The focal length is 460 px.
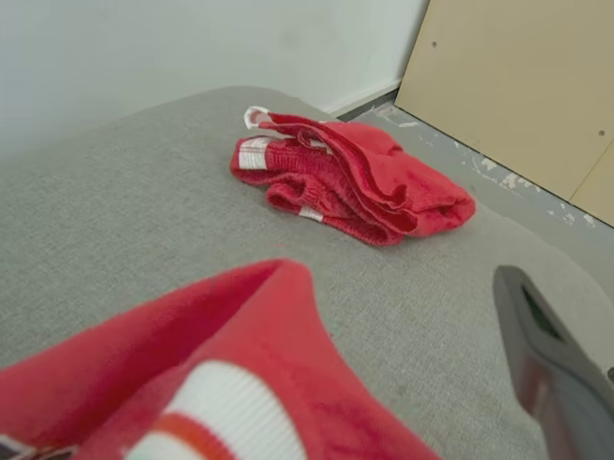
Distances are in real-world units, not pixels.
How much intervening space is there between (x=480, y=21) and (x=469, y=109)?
23.9 centimetres

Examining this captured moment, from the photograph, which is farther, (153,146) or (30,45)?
(30,45)

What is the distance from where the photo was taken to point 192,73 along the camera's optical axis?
696 mm

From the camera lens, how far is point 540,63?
1.09 meters

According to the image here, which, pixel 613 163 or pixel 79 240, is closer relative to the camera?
pixel 79 240

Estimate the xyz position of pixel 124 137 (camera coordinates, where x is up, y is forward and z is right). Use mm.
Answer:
(78, 410, -151)

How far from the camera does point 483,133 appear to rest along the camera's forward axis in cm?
126.6

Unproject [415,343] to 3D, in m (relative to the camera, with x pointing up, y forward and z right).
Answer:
(-0.075, 0.300, 0.070)

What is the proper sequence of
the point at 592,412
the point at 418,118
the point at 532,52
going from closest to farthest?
the point at 592,412
the point at 532,52
the point at 418,118

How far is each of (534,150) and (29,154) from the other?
119.3 centimetres

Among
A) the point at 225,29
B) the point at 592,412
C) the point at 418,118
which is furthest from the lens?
the point at 418,118

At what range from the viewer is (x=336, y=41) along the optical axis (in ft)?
3.15

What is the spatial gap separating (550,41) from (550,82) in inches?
4.08

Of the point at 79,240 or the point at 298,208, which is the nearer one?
the point at 79,240

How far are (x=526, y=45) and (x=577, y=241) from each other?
536 mm

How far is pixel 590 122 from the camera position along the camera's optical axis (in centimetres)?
109.1

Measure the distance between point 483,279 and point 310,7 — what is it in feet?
2.12

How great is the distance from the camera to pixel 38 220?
315 millimetres

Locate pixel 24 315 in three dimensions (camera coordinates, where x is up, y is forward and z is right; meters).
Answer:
(-0.043, 0.258, -0.141)

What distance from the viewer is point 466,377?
292mm

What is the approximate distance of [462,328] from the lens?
321 millimetres

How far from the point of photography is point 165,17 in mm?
603

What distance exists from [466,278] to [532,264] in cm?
9.5
